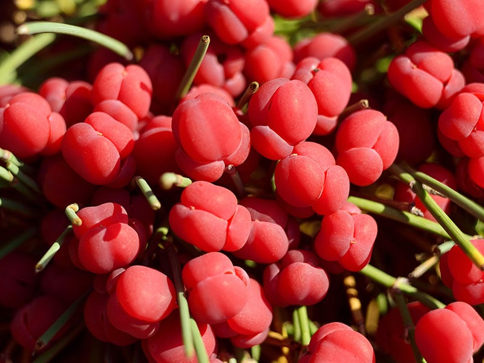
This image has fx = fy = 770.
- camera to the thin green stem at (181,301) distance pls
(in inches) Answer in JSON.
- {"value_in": 2.6}
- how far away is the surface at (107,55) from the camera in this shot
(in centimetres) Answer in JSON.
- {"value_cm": 9.0}
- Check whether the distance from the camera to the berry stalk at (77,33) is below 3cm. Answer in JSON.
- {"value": false}
